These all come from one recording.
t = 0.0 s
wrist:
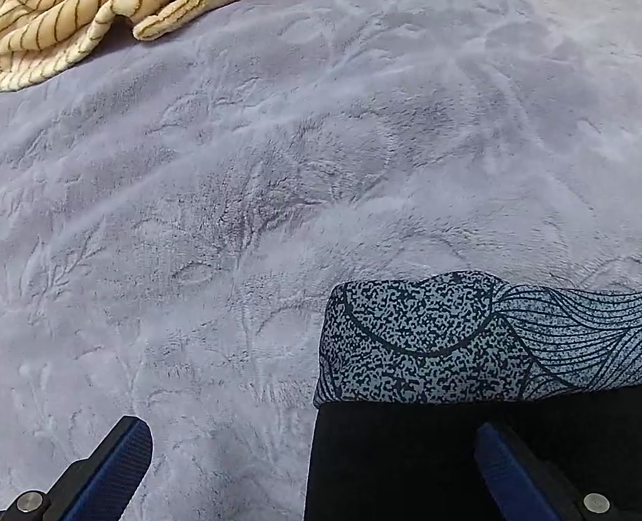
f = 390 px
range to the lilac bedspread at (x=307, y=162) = 0.178 metres
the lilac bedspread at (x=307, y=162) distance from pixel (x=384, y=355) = 0.095 metres
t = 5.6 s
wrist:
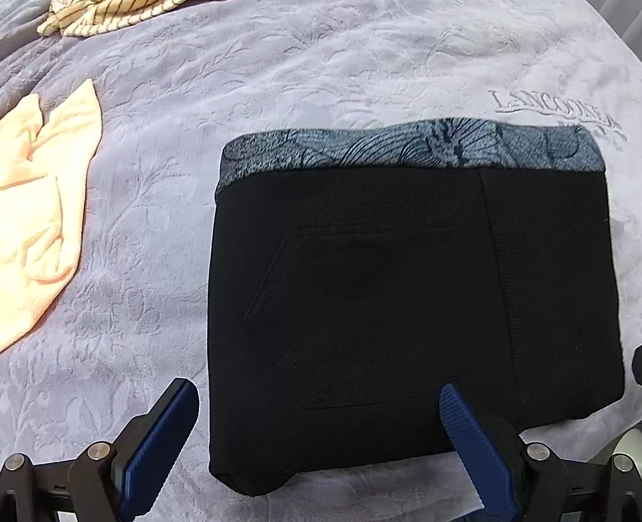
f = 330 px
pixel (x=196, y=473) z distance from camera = 0.183 metres
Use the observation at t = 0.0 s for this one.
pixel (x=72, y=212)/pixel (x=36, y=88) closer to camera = pixel (x=72, y=212)
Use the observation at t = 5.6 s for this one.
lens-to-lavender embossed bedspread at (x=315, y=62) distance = 0.309 metres
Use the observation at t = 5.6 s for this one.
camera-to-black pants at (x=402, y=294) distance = 0.173 metres
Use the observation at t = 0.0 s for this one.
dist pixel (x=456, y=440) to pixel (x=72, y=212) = 0.234 metres
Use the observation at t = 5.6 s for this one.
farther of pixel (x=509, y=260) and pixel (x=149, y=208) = pixel (x=149, y=208)
